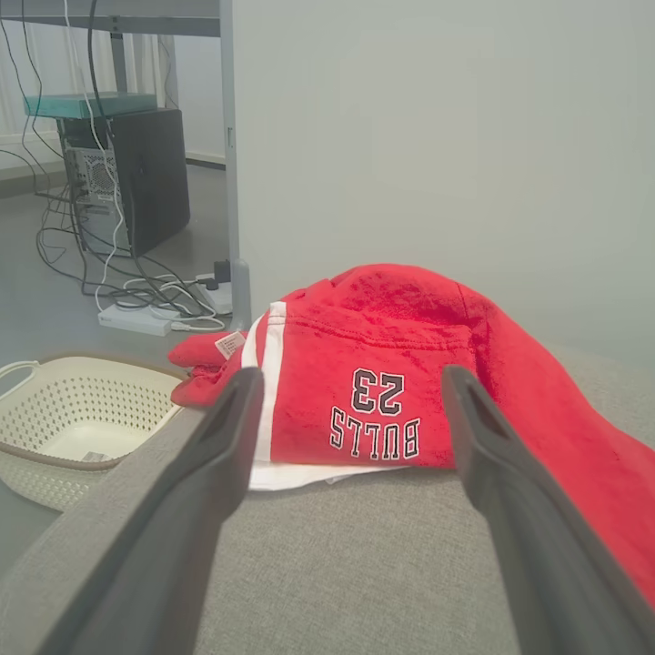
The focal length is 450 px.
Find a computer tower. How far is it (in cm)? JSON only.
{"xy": [144, 151], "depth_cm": 146.2}
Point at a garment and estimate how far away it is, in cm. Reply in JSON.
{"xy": [354, 342], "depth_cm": 31.3}
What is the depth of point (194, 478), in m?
0.076
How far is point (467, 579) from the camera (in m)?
0.239
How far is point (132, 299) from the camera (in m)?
1.361
